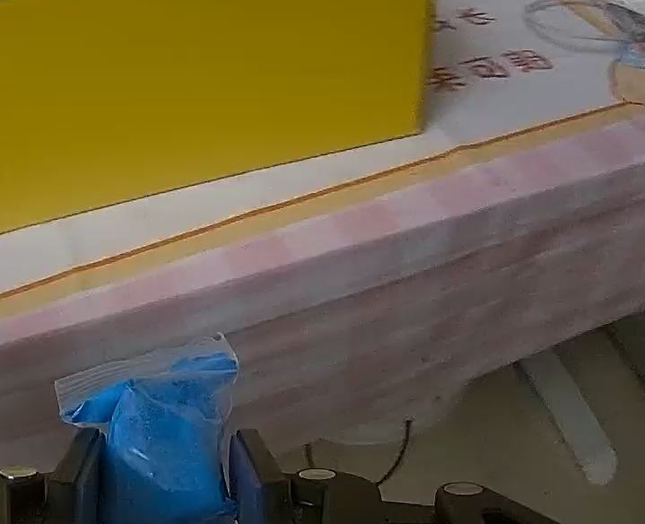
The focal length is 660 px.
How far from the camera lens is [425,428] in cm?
110.4

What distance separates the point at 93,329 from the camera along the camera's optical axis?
0.894 feet

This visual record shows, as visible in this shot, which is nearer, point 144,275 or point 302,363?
point 144,275

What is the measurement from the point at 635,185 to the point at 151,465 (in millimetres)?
343

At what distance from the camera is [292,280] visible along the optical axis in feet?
0.988

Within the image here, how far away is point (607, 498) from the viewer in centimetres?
100.8

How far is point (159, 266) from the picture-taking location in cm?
29.1

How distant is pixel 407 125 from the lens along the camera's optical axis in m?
0.352

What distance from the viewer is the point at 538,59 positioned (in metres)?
0.426

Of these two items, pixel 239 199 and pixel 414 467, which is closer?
pixel 239 199

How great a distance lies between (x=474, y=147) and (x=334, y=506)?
0.963 ft

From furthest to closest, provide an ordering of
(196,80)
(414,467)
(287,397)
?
(414,467), (287,397), (196,80)

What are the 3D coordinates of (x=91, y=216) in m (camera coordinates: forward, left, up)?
(0.311, 0.111, 0.023)

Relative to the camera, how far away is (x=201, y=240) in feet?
0.995

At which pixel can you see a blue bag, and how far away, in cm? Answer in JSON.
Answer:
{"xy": [164, 471], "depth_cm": 12.3}

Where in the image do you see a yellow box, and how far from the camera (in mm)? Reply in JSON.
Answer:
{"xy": [160, 67], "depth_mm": 272}

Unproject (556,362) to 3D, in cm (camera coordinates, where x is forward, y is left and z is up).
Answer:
(116.5, -43.3, -17.5)

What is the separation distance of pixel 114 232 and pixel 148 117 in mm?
57

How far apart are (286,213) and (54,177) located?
0.361 feet
